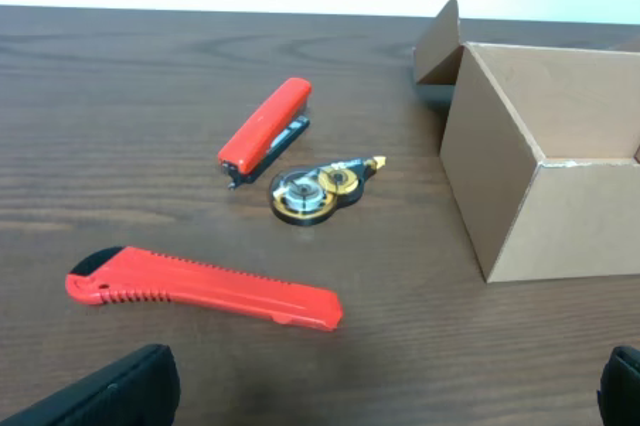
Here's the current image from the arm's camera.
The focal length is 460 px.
Input: Horizontal alignment with the box @ (x=626, y=171) requires moving which way, left or right?
Output: right
Input: Along the line the hand is pointing, how far ahead of the fingertips does the box @ (x=626, y=171) lie in inches? Number only.
Output: 6.0
